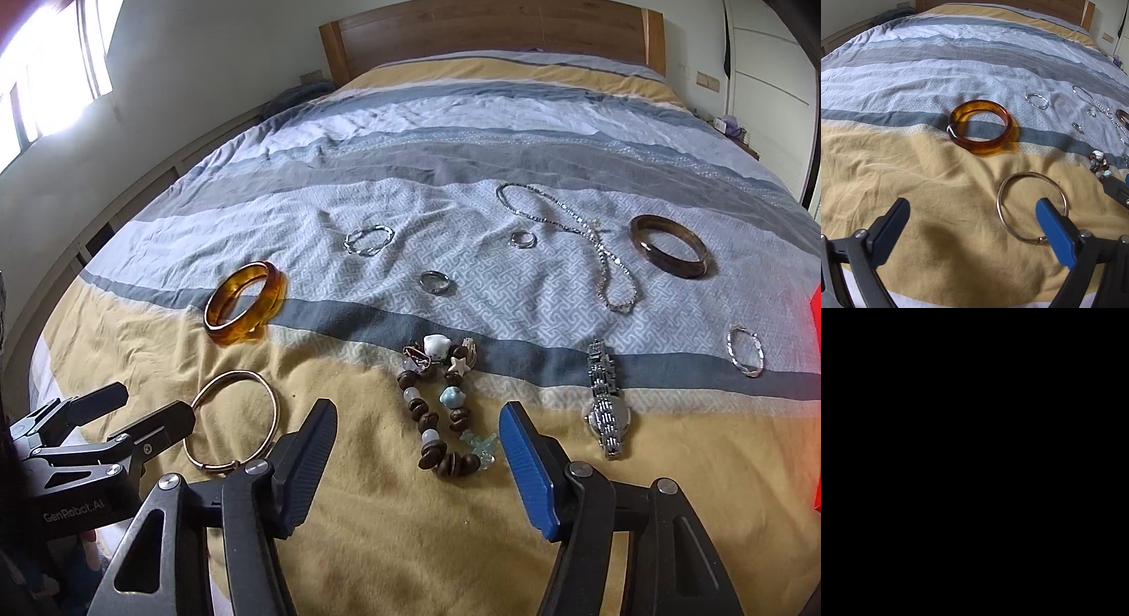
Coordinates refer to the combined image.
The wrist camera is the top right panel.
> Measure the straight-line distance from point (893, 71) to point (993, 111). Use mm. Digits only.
228
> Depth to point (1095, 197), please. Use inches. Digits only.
5.5
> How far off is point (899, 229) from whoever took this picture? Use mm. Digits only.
85
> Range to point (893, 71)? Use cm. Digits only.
27.2
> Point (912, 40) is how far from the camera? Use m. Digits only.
0.437
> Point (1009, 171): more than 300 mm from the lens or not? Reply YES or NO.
NO
